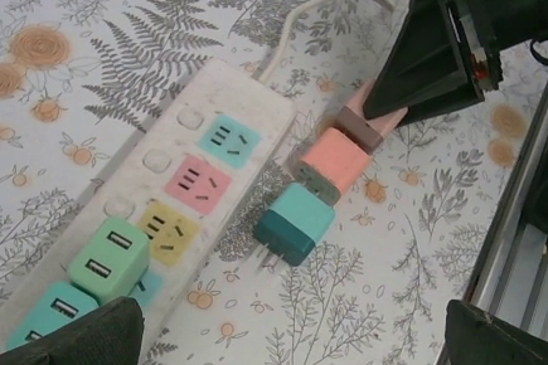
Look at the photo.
(1) The teal plug at <296, 220> won't move. To reach it, does the white power strip at <223, 126> go up or down in the image?
Solution: Down.
(2) Answer left or right: which side of the white power strip at <223, 126> is the hand on in the photo?
Solution: Right.
